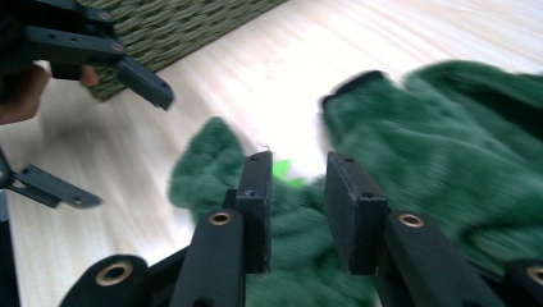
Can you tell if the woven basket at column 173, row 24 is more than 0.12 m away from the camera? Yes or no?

Yes

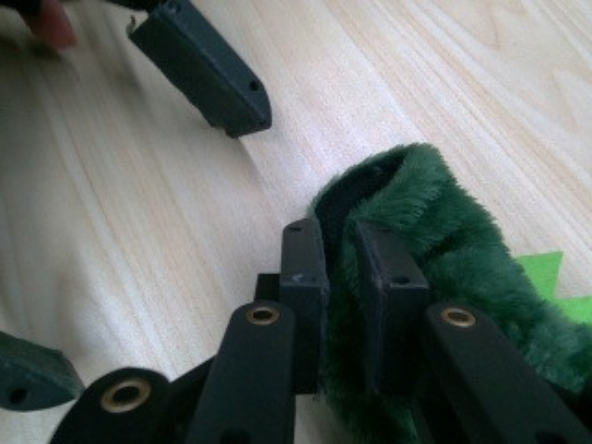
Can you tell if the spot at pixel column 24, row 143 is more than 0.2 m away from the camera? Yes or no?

No

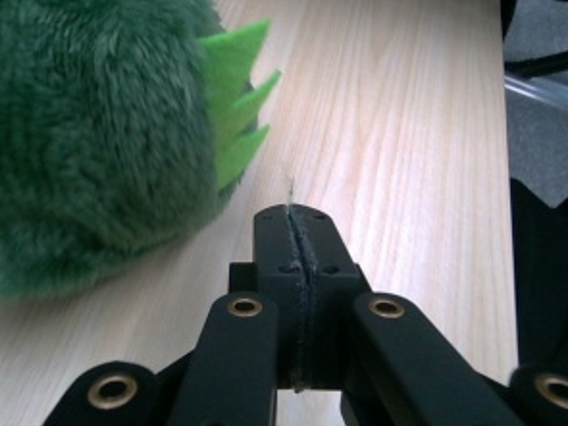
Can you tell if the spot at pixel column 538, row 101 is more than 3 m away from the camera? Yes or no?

No

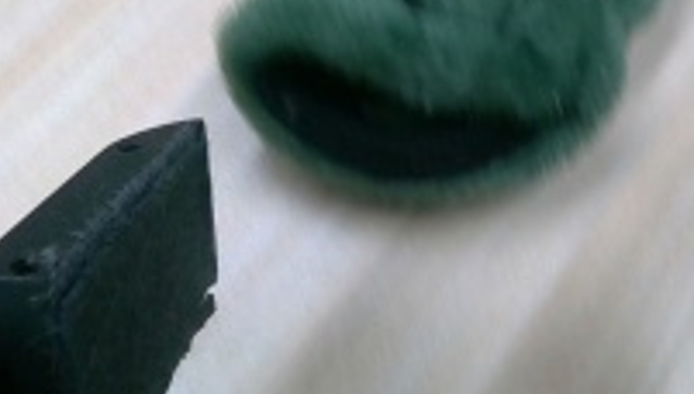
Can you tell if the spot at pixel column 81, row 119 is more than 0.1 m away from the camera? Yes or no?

Yes

